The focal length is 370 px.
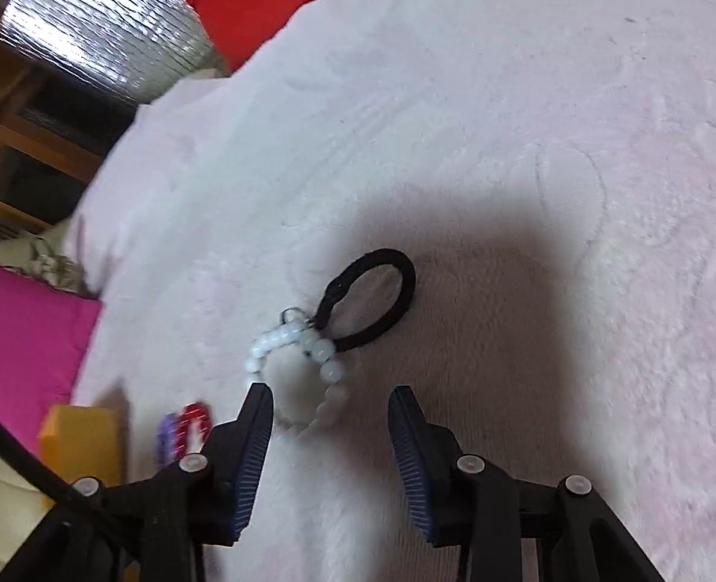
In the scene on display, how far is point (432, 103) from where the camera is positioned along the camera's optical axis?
0.18 m

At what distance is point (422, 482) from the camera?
0.254 feet

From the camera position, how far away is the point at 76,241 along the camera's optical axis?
559 mm

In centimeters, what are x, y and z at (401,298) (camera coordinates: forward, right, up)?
(14.8, 1.7, -0.3)

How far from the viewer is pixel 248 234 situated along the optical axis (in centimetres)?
24.4

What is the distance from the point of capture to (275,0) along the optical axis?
0.46 metres

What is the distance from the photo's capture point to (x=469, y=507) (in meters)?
0.07

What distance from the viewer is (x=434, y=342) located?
137mm

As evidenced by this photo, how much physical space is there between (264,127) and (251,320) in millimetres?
188

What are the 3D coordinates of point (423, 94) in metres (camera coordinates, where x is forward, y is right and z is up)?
(0.186, 0.039, 0.111)

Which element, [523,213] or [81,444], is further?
[81,444]

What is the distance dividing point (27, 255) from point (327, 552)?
111.4cm

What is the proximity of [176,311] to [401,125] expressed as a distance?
0.23 m

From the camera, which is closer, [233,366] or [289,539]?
[289,539]

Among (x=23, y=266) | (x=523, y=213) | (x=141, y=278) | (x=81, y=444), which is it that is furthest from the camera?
(x=23, y=266)

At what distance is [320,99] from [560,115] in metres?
0.18

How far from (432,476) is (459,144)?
5.62 inches

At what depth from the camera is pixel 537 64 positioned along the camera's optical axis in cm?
14.6

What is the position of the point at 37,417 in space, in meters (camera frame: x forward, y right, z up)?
(0.436, -0.554, -0.224)

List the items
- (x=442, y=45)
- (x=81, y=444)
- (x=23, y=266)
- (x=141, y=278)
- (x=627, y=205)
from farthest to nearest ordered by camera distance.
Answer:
(x=23, y=266) > (x=141, y=278) > (x=81, y=444) > (x=442, y=45) > (x=627, y=205)

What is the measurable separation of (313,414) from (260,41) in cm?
60.7

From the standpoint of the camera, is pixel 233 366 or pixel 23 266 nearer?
pixel 233 366

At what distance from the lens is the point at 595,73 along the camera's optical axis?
125mm
